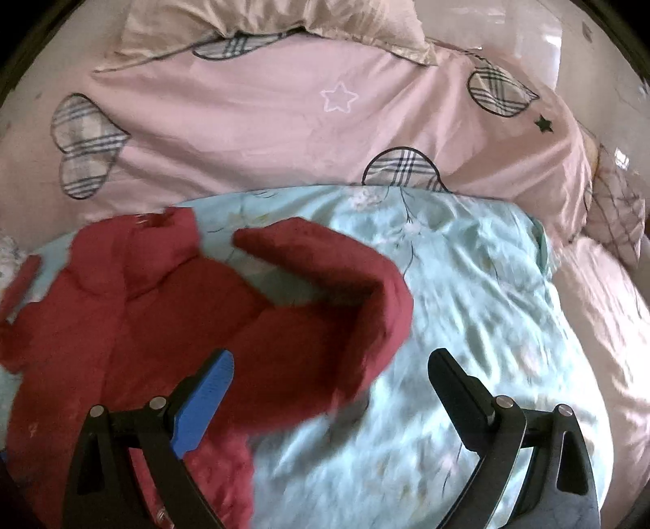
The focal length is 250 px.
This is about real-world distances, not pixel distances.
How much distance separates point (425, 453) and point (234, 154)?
0.469m

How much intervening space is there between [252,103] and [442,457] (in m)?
0.520

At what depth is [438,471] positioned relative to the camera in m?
0.190

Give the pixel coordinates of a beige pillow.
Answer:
(264, 20)

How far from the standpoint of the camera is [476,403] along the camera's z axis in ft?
0.217

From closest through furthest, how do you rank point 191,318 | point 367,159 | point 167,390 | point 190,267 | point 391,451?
1. point 167,390
2. point 391,451
3. point 191,318
4. point 190,267
5. point 367,159

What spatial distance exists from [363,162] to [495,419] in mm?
416

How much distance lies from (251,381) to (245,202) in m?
0.306

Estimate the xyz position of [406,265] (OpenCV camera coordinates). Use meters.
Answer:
(0.112, -0.021, 0.355)

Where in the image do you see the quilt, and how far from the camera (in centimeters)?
[466,305], 32.2 centimeters

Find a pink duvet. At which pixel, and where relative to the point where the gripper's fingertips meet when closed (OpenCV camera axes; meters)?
[284, 121], offset (-0.071, -0.276, 0.194)

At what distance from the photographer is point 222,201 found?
14.89 inches

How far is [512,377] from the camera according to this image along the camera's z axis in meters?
0.241

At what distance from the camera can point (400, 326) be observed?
151 mm

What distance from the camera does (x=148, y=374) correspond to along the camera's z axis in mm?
199

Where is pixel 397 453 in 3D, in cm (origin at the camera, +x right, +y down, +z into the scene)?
(7.0, 18.1, 20.7)

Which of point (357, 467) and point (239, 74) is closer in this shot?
point (357, 467)

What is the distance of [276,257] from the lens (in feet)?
0.728

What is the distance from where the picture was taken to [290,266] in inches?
8.26

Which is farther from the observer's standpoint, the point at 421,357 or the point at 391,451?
the point at 421,357
